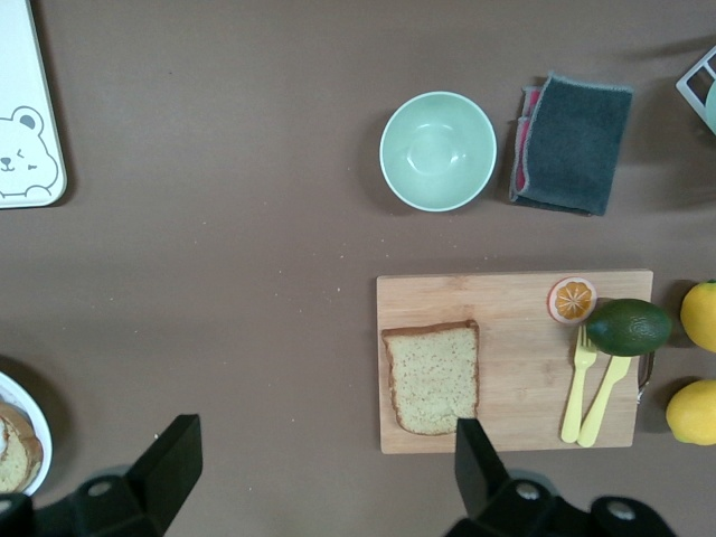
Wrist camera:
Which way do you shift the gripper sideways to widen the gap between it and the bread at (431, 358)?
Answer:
left
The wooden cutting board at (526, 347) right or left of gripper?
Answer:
right
